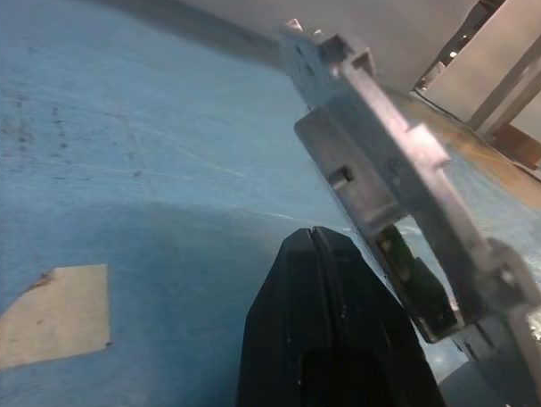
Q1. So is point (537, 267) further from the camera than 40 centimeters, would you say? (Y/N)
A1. N.

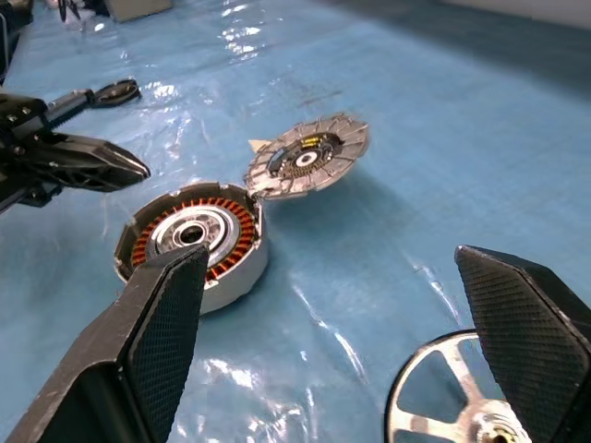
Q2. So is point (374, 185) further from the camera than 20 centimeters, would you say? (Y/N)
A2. Y.

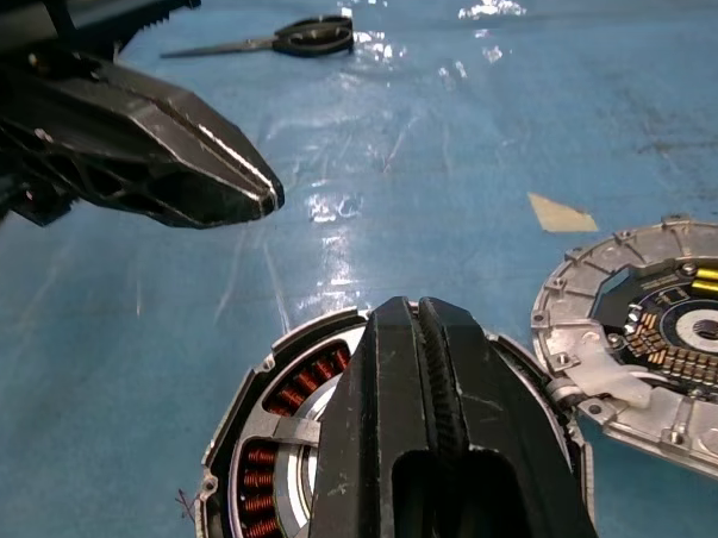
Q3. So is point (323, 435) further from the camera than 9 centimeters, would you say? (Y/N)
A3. N.

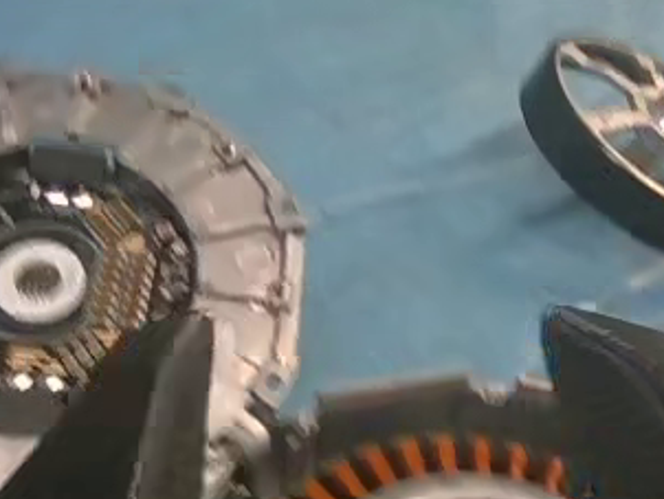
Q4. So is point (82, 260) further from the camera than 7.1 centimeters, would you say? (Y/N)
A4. Y.

